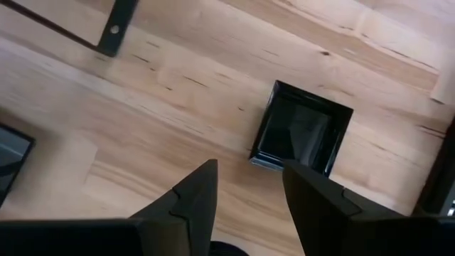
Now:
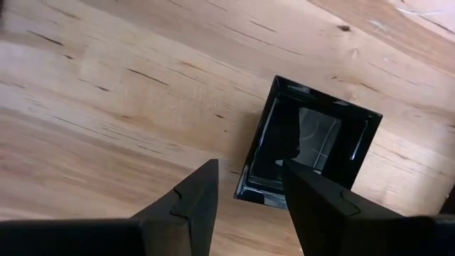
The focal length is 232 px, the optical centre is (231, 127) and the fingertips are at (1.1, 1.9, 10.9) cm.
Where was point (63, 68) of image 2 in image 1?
[148, 76]
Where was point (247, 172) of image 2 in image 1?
[256, 149]
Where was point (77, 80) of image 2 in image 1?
[154, 83]
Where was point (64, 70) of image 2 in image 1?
[148, 76]
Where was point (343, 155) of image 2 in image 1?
[326, 141]
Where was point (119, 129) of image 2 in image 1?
[175, 115]
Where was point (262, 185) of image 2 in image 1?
[268, 158]
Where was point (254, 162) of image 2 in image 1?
[262, 140]
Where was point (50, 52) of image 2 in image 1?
[141, 66]
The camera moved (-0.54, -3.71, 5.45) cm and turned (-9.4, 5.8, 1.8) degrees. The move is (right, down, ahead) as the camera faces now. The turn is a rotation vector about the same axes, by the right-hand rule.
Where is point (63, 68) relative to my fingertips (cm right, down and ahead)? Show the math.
Same point in image 1: (148, 76)
Lens distortion: small
Corrected for the turn = (148, 76) rotated by (9.4, -5.8, -1.8) degrees = (113, 34)
Shift in x = 113 - 63 = 50 px
Pixels from centre = 113 - 231 = -118 px
Depth = (focal length × move right - pixels from centre × move ahead) / shift = (232 × (-0.54) - (-118) × 5.45) / 50 = (-125.28 - (-643.1)) / 50 = 517.82 / 50 = 10.4 cm
Right of the camera = (x - centre x) × depth / focal length = (63 - 231) × 10.4 / 232 = -7.5 cm
Down from the camera = (y - centre y) × depth / focal length = (68 - 127) × 10.4 / 232 = -2.6 cm
Offset = (right, down, depth) - fingertips = (-7.5, -2.6, 10.4) - (1.1, 1.9, 10.9) = (-8.6, -4.5, -0.5) cm
If I closed now, would that point be between the fingertips? no
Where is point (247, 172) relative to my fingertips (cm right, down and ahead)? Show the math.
Same point in image 1: (256, 149)
Lens distortion: small
Corrected for the turn = (256, 149) rotated by (9.4, -5.8, -1.8) degrees = (232, 110)
Shift in y = 110 - 172 = -62 px
Pixels from centre = 110 - 127 = -17 px
Depth = (focal length × move down - pixels from centre × move ahead) / shift = (232 × (-3.71) - (-17) × 5.45) / (-62) = (-860.72 - (-92.65)) / (-62) = -768.07 / (-62) = 12.4 cm
Right of the camera = (x - centre x) × depth / focal length = (247 - 231) × 12.4 / 232 = 0.9 cm
Down from the camera = (y - centre y) × depth / focal length = (172 - 127) × 12.4 / 232 = 2.4 cm
Offset = (right, down, depth) - fingertips = (0.9, 2.4, 12.4) - (1.1, 1.9, 10.9) = (-0.2, 0.5, 1.5) cm
If I closed now, would that point be between the fingertips? maybe
